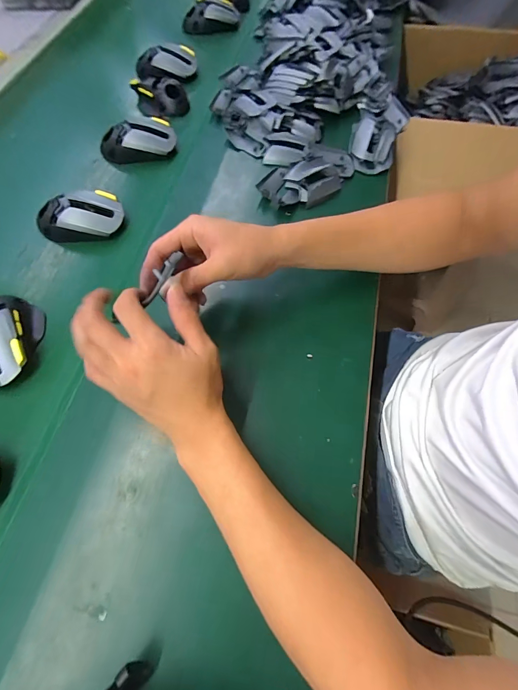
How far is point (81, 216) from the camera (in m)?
0.414
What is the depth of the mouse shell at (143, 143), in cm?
50.1
